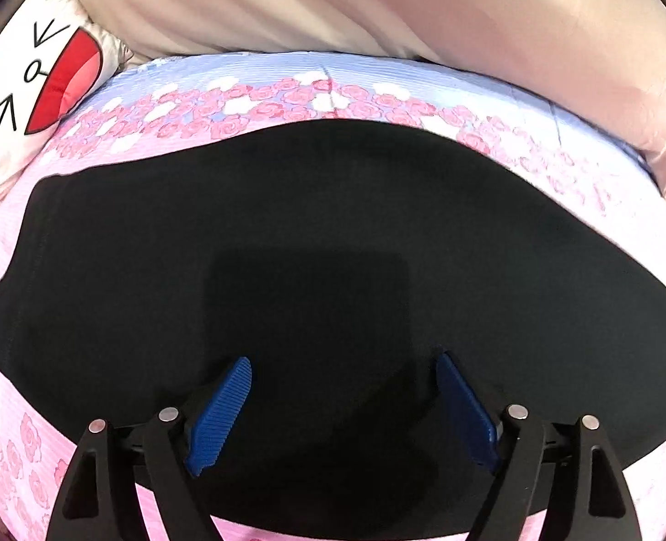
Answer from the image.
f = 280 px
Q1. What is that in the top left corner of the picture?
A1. a white pillow with a cartoon face

Q2. What's the depth of the point at <297, 265> in this frame? Reply in plain English.
A2. Maybe 0.132 meters.

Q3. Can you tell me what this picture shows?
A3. A gripper with blue-padded fingers is held over a piece of black fabric spread on a pink and blue floral bedspread, with pillows behind it.

Q4. Given 0.1 meters, is the pink rose-print bedspread at <122, 140> nearer the camera than that? (yes/no)
A4. no

Q5. Which one is less deep in the scene, the spot at pixel <369, 58> or the spot at pixel <306, 445>? Reply in plain English.
A5. The spot at pixel <306, 445> is the nearer one.

Q6. Give me the depth of the spot at pixel <107, 203>. Reply in plain English.
A6. I'd say 0.143 meters.

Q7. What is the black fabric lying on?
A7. a floral bedspread

